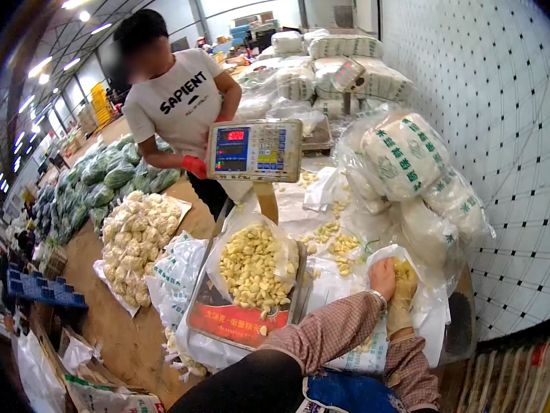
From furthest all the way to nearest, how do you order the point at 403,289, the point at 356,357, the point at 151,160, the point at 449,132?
the point at 449,132
the point at 151,160
the point at 356,357
the point at 403,289

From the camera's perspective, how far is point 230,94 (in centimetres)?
78.5

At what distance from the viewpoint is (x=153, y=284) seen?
922mm

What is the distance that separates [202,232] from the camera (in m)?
1.85

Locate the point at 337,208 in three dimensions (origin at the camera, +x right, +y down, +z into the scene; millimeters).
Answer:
(237, 7, 777)

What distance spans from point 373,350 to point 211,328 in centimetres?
45.6

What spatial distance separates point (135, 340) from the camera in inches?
46.30

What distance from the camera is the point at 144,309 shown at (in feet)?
4.44

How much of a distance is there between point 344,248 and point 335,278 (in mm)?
107

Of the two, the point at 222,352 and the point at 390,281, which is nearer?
the point at 390,281

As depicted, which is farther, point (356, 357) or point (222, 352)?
point (222, 352)

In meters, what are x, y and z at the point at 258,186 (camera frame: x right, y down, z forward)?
(-0.049, -0.057, 0.611)

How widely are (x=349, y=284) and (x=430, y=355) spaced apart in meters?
0.36

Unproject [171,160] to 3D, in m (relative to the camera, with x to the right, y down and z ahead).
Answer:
(-0.391, -0.175, 0.721)

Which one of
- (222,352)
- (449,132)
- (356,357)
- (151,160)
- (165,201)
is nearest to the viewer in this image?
(356,357)

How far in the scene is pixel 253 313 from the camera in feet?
1.62

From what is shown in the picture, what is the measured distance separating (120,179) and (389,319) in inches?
106.72

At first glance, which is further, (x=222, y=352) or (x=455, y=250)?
(x=222, y=352)

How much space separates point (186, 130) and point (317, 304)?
0.76 meters

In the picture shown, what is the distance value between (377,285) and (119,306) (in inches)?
80.77

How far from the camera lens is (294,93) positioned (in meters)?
1.17

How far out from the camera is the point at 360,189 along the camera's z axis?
2.317 ft

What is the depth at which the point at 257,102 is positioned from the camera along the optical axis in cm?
122.9
